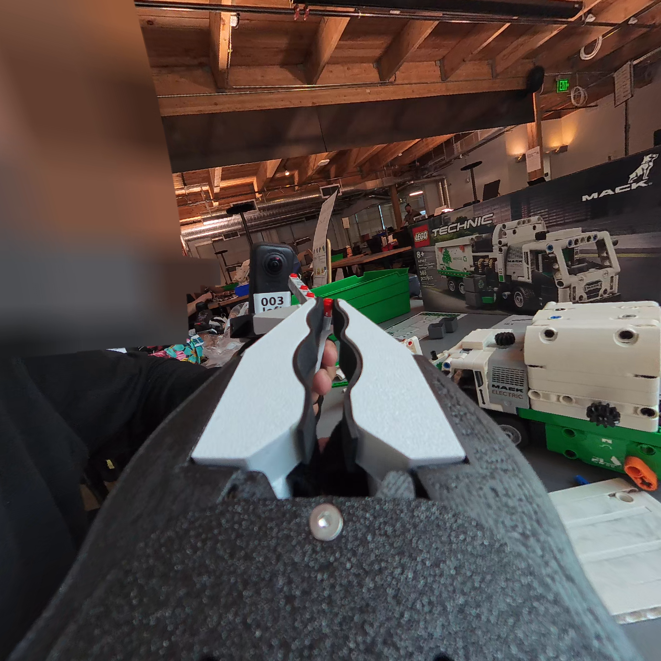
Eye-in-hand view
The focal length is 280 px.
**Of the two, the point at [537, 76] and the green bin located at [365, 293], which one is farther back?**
The point at [537, 76] is the farther one.

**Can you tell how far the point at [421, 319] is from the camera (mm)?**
Close to 577mm.

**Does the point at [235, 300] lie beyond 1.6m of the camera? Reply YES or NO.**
YES

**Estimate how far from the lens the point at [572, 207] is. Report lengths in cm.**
That's 35.1cm.

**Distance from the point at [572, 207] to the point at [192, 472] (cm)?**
48.2cm

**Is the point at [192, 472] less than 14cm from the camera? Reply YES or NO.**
YES

